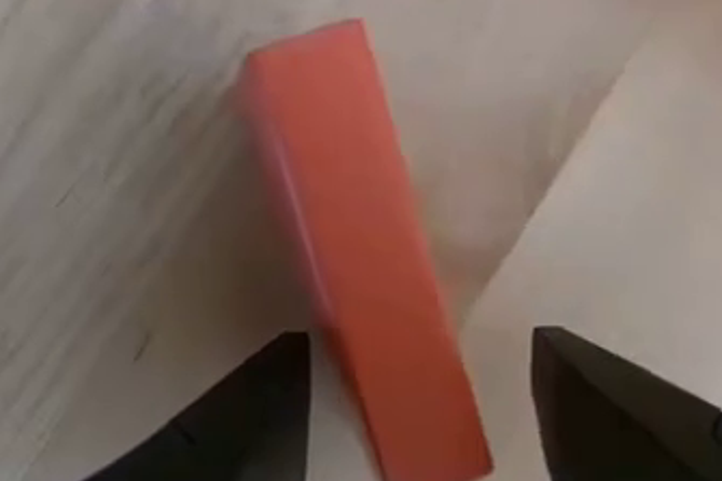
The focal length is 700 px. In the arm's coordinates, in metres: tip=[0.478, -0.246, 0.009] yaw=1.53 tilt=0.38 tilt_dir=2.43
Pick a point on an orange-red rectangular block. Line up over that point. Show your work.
Orange-red rectangular block: pixel (363, 255)
Where the gripper would land: (410, 354)
Error right in the image ≈ -0.014 m
Error up in the image ≈ 0.017 m
Image right, in the arm's axes = (cos(yaw), sin(yaw)) = (cos(1.53), sin(1.53)) = (0.041, 0.999)
Image up, in the arm's axes = (-sin(yaw), cos(yaw)) = (-0.999, 0.041)
Move = error right * image right + error up * image up = -0.014 * (0.041, 0.999) + 0.017 * (-0.999, 0.041) = (-0.018, -0.013) m
Goal = tip + move = (0.478, -0.246) + (-0.018, -0.013) = (0.460, -0.259) m
Distance to move = sqrt((-0.018)^2 + (-0.013)^2) = 0.022 m
Already lined up (within 0.02 m)? 0.022 >= 0.02, so no
